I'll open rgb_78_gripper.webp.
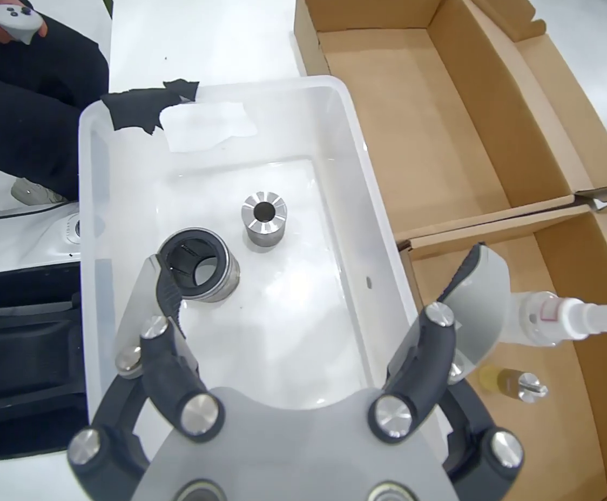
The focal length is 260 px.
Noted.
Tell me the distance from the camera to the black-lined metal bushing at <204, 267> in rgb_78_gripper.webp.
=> It's 25 cm away.
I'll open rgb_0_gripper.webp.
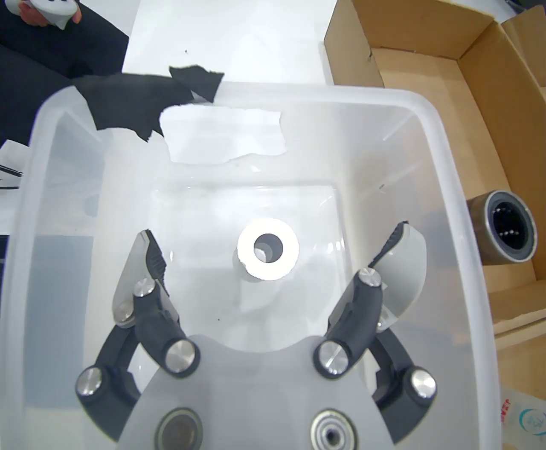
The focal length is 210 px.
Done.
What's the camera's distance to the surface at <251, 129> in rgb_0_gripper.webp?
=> The camera is 12 cm from the surface at <251, 129> in rgb_0_gripper.webp.
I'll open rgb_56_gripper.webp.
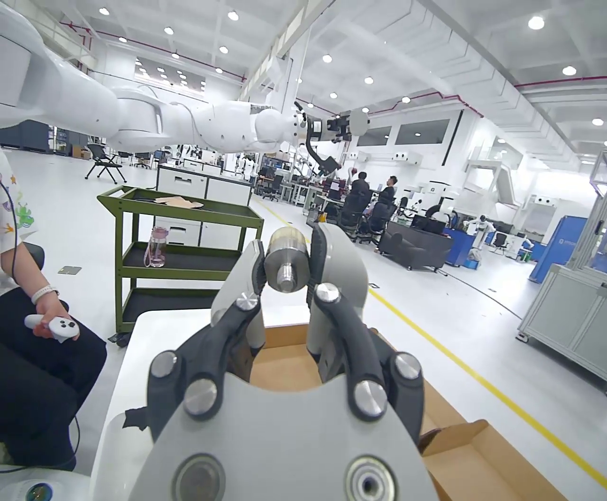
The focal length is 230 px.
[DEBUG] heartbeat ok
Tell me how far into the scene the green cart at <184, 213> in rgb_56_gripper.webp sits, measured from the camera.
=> Around 102 cm.
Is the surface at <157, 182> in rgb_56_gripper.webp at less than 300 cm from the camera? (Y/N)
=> Y.
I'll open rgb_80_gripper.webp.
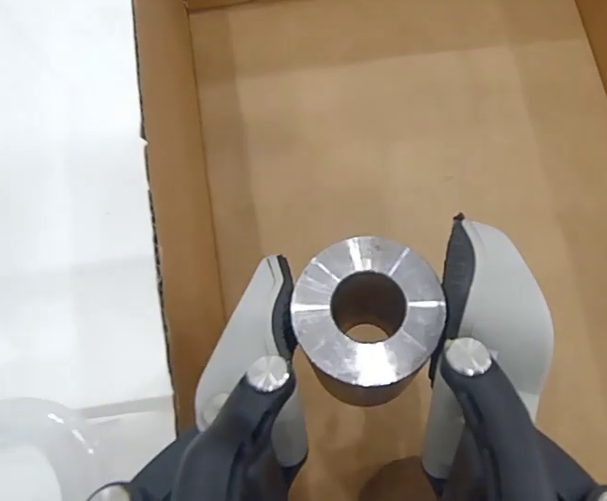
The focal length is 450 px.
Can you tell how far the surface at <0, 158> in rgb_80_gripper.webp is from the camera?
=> It's 22 cm away.
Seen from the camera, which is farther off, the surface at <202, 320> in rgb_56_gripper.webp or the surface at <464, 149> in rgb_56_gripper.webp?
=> I'd go with the surface at <464, 149> in rgb_56_gripper.webp.
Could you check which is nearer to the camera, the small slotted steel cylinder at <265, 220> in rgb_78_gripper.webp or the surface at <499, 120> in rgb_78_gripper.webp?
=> The closer one is the small slotted steel cylinder at <265, 220> in rgb_78_gripper.webp.
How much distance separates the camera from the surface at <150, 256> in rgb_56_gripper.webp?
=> I'd say 117 cm.
